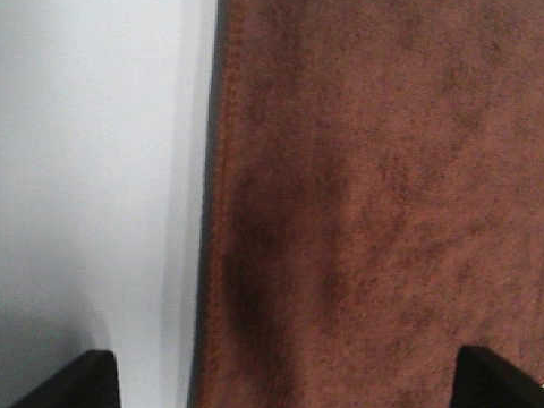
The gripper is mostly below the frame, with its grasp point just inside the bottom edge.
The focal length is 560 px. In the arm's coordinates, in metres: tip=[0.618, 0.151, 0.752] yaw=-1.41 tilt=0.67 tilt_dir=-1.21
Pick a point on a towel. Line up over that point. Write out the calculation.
Towel: at (411, 221)
Going straight down, the gripper lands at: (213, 344)
Gap right in the picture ≈ 0.082 m
Gap up in the picture ≈ 0.022 m
Picture right, in the arm's axes = (cos(yaw), sin(yaw)) = (cos(-1.41), sin(-1.41)) = (0.160, -0.987)
Picture up, in the arm's axes = (-sin(yaw), cos(yaw)) = (0.987, 0.160)
Move = gap right · picture right + gap up · picture up = 0.082 · (0.160, -0.987) + 0.022 · (0.987, 0.160) = (0.035, -0.077) m
New position = tip + move = (0.618, 0.151) + (0.035, -0.077) = (0.653, 0.074) m
Distance to move = √(0.035² + (-0.077)²) = 0.085 m
Lined up before moving (within 0.02 m)? 0.085 ≥ 0.02, so no
